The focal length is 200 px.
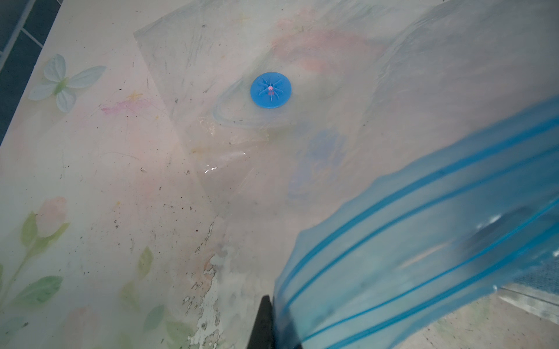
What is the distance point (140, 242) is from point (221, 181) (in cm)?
10.7

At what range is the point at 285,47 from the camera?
278mm

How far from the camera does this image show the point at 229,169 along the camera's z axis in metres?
0.231

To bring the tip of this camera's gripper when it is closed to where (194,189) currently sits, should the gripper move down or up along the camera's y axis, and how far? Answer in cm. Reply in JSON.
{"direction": "up", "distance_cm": 4.8}

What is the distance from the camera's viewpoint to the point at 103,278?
20.6cm

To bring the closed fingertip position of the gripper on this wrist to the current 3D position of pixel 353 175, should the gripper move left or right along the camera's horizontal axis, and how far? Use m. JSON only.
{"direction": "right", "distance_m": 0.091}

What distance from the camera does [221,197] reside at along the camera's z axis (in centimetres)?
22.3

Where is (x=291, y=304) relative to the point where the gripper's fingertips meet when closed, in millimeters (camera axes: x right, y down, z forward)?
(17, 55, 93)

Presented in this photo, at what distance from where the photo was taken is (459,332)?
0.175 m

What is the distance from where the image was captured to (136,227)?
0.218m

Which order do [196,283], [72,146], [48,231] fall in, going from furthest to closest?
[72,146]
[48,231]
[196,283]

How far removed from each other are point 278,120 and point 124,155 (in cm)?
19.6

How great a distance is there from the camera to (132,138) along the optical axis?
251 millimetres

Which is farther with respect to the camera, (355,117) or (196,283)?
(355,117)

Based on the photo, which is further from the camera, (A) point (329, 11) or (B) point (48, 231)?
(A) point (329, 11)

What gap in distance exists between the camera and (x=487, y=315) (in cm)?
17.8

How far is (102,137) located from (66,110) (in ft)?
0.249

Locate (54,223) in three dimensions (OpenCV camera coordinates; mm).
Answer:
(-252, 39, 225)

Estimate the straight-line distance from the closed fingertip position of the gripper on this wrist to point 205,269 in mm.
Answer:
131

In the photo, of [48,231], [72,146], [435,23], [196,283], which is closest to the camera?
[196,283]

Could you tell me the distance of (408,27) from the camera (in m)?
0.276

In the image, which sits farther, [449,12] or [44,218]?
[449,12]

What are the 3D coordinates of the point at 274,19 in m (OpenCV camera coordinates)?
(0.002, -0.236, 0.295)

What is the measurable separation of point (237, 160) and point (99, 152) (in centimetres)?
17.7

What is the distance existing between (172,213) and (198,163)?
61 millimetres

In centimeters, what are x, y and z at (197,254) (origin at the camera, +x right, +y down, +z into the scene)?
(-7.9, 6.7, 20.7)

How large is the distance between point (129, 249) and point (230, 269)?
0.371 ft
